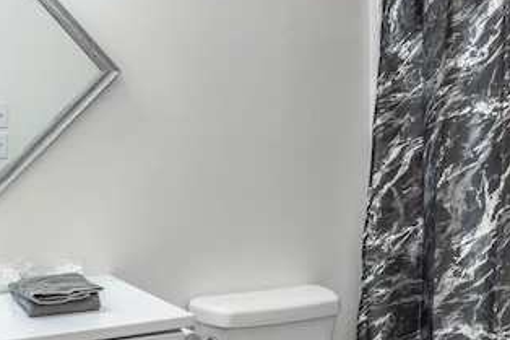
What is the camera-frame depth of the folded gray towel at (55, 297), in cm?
149.0
